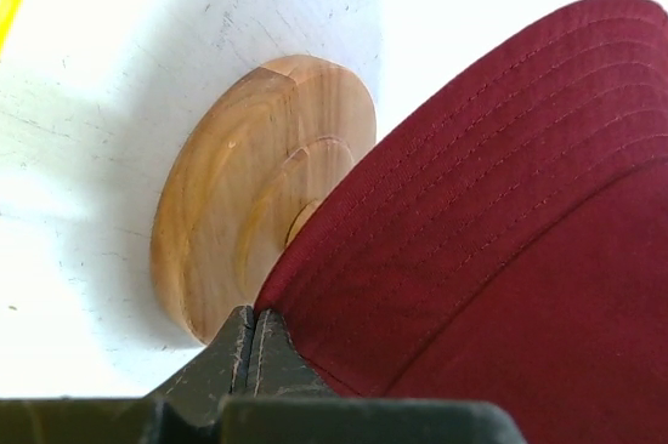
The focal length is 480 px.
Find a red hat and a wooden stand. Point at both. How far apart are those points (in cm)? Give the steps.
Red hat: at (488, 261), depth ~ 14.7 cm
Wooden stand: at (292, 127), depth ~ 20.3 cm
Difference in the image plane ~ 8.3 cm
Depth difference = 20.3 - 14.7 = 5.6 cm
Total distance = sqrt(difference in the image plane**2 + depth difference**2) = sqrt(8.3**2 + 5.6**2) = 10.0 cm
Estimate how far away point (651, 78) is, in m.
0.158
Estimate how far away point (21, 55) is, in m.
0.125
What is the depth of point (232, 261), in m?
0.212
